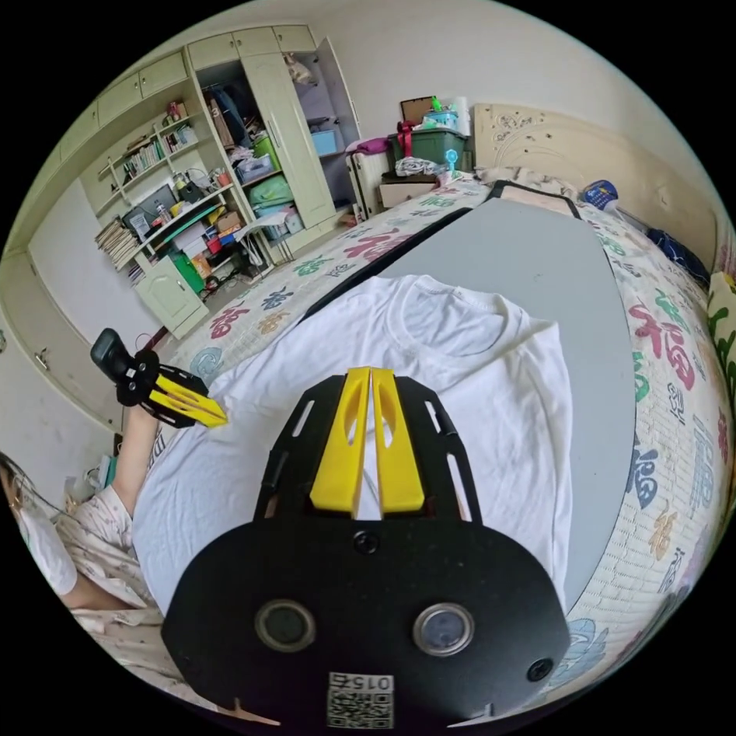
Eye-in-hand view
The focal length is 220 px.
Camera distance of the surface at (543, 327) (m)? 0.316
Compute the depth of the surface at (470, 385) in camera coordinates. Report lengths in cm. 28.4
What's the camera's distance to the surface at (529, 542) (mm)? 154
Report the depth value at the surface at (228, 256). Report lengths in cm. 244.0
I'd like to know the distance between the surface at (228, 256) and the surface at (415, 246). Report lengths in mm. 2962
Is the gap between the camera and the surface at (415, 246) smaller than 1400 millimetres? Yes
